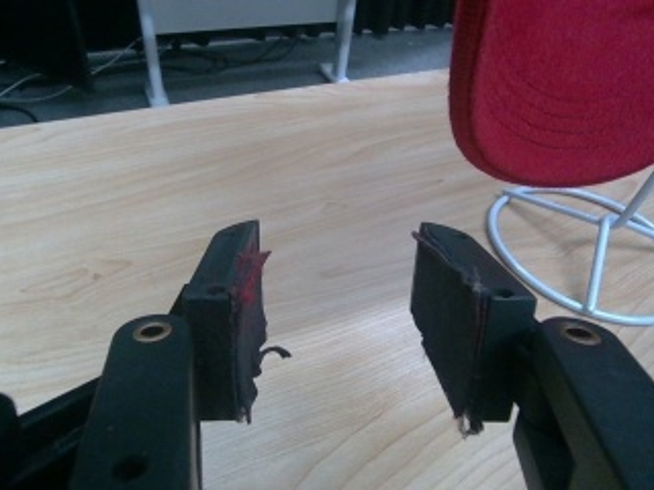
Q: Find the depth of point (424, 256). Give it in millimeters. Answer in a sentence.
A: I'd estimate 100mm.
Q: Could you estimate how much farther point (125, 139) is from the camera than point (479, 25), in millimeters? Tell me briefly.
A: 283mm.
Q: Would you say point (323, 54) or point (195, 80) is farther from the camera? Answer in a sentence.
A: Point (323, 54) is further away.
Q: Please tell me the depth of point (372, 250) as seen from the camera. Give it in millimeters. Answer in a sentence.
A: That's 302mm.
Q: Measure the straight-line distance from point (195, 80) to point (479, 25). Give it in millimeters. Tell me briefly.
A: Straight line: 1865mm.
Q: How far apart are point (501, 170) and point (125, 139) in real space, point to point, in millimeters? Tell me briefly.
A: Approximately 327mm.
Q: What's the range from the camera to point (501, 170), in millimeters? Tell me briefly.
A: Maybe 133mm.
